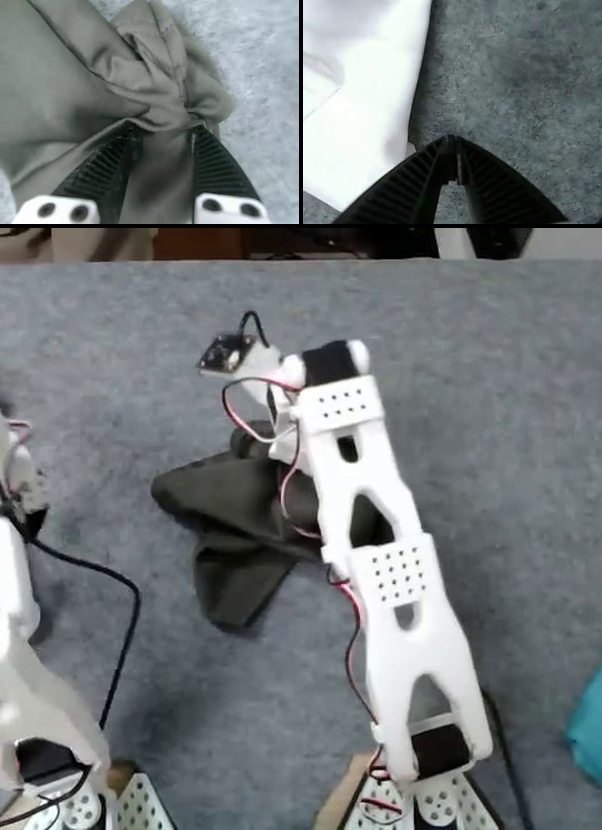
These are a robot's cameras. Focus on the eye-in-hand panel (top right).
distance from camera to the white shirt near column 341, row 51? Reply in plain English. The white shirt near column 341, row 51 sits 13.3 cm from the camera.
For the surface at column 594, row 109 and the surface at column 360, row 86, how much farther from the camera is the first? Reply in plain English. Relative to the surface at column 360, row 86, the surface at column 594, row 109 is further back by 2.4 cm.
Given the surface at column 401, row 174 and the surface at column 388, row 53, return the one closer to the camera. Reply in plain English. For the surface at column 401, row 174 versus the surface at column 388, row 53, closer to the camera is the surface at column 401, row 174.
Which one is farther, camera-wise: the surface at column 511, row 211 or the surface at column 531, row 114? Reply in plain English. Of the surface at column 511, row 211 and the surface at column 531, row 114, the more distant from the viewpoint is the surface at column 531, row 114.
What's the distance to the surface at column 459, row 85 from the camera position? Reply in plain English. From where the picture was taken, the surface at column 459, row 85 is about 16.1 cm away.
